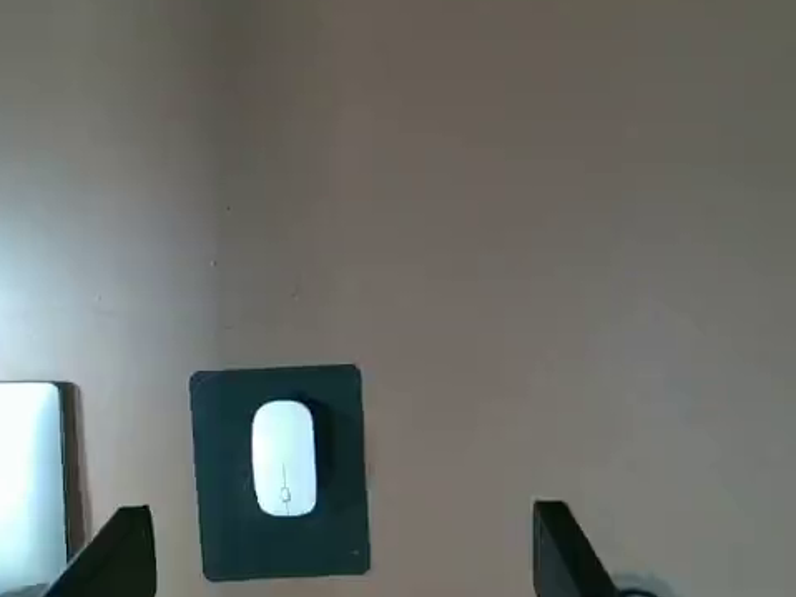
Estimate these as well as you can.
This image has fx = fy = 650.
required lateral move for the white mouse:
left
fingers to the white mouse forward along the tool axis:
16 inches
